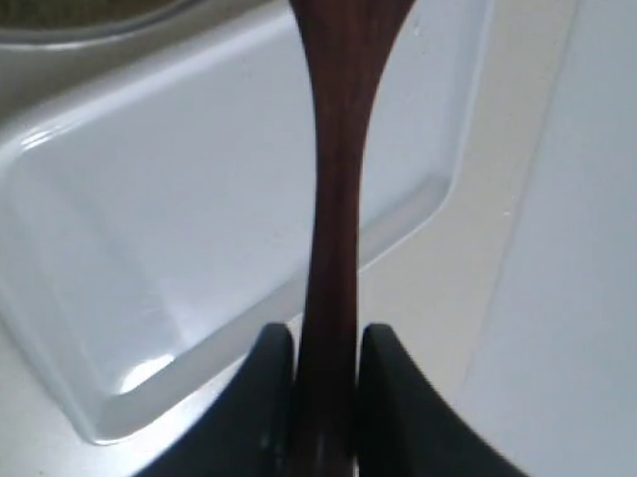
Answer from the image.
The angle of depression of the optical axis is 30 degrees.
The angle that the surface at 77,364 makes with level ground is 11 degrees.
